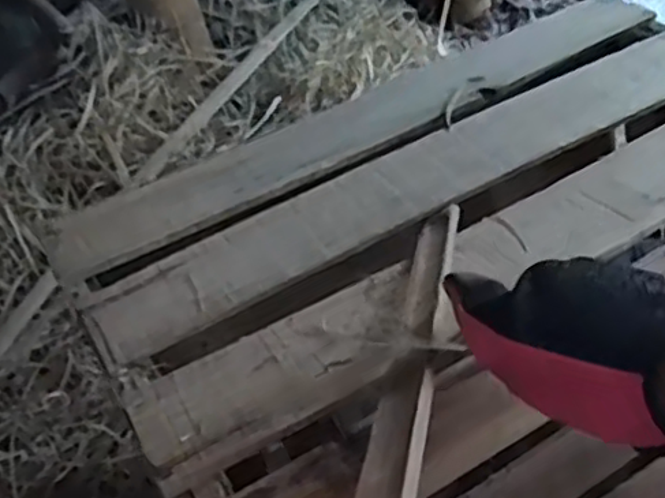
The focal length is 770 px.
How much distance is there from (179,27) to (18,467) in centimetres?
69.2

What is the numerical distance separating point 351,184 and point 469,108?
0.14 metres

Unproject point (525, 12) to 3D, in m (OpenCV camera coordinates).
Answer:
(0.380, -0.458, 1.531)

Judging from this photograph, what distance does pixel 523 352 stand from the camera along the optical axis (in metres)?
0.34

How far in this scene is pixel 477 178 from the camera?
1.940 ft

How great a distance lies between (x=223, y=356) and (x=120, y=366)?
0.223 ft

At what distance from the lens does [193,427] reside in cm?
45.5

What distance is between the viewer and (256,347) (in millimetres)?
499

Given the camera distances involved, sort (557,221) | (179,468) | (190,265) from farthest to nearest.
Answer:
1. (190,265)
2. (557,221)
3. (179,468)

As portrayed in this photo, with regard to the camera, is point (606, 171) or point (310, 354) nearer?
point (310, 354)

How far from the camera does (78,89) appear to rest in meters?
1.17

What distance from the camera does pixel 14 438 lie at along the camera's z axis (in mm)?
932

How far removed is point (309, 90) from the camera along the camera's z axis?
1.19m

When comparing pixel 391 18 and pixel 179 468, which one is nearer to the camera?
pixel 179 468

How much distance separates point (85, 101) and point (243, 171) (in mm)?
562

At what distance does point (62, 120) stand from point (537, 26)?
67.3cm

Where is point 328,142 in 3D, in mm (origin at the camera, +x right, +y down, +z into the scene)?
(0, -89, 688)

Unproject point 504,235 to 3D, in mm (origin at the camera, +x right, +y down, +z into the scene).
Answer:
(121, -10, 534)

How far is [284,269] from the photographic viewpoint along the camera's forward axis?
1.826 feet

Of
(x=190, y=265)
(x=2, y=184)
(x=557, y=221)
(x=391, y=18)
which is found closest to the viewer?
(x=557, y=221)

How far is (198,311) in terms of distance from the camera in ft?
1.78

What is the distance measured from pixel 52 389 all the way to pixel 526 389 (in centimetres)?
75.3

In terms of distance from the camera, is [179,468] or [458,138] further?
[458,138]
